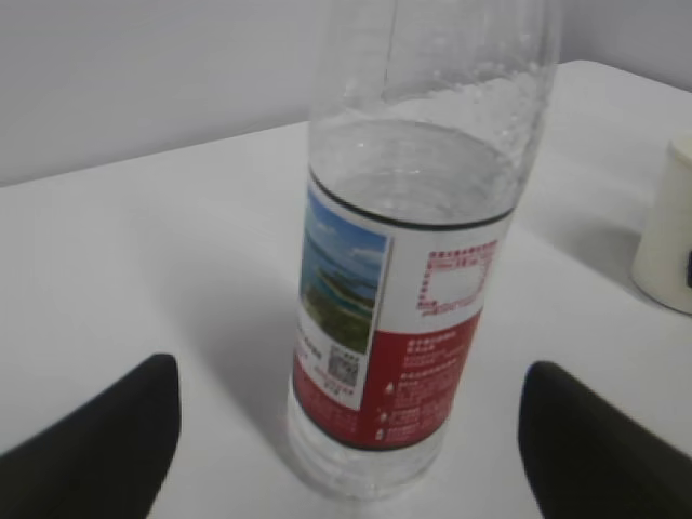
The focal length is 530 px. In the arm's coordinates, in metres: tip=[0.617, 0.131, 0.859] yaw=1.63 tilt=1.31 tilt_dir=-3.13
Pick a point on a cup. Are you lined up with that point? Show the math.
Cup: at (665, 231)
Where the gripper would land if lowered straight down: below the picture
Offset right in the picture ≈ 0.220 m
Offset up in the picture ≈ 0.216 m
Picture right, in the arm's axes = (cos(yaw), sin(yaw)) = (cos(1.63), sin(1.63)) = (-0.059, 0.998)
Picture up, in the arm's axes = (-sin(yaw), cos(yaw)) = (-0.998, -0.059)
Move = offset right × picture right + offset up × picture up = 0.220 × (-0.059, 0.998) + 0.216 × (-0.998, -0.059) = (-0.229, 0.207) m
New position = tip + move = (0.617, 0.131) + (-0.229, 0.207) = (0.388, 0.338) m
Distance to move = √((-0.229)² + 0.207²) = 0.309 m
Lined up (within 0.02 m)? 0.309 ≥ 0.02, so no
